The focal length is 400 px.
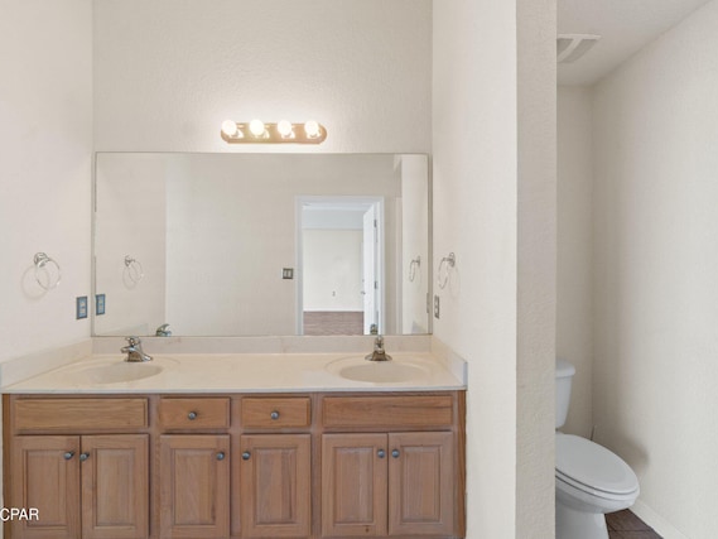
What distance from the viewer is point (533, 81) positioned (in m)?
1.15

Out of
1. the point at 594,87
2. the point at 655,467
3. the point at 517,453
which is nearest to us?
the point at 517,453

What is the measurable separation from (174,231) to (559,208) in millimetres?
2215

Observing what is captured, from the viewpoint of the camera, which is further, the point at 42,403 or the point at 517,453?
the point at 42,403

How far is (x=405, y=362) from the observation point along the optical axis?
197 cm

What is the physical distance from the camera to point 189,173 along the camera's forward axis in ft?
6.99

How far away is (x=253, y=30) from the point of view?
2124 millimetres

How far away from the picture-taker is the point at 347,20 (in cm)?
214

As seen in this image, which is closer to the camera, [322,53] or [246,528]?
[246,528]

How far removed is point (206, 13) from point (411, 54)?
113 centimetres

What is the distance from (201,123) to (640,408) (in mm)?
2734

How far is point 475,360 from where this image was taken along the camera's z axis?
153 centimetres

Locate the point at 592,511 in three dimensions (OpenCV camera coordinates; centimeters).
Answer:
(93, 97, 160)

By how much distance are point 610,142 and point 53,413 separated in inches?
118

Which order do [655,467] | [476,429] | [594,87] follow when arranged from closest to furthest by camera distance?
[476,429] → [655,467] → [594,87]

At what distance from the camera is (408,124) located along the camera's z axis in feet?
7.12

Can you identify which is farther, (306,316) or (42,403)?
(306,316)

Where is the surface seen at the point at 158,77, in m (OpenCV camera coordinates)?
(-1.07, -1.03, 2.10)

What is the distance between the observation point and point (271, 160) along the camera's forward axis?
2.16 m

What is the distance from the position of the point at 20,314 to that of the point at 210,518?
116 centimetres

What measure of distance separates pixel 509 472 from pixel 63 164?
2.30m

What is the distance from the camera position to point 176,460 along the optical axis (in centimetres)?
158

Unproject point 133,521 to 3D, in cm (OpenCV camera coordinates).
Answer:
(-90, 100, 156)
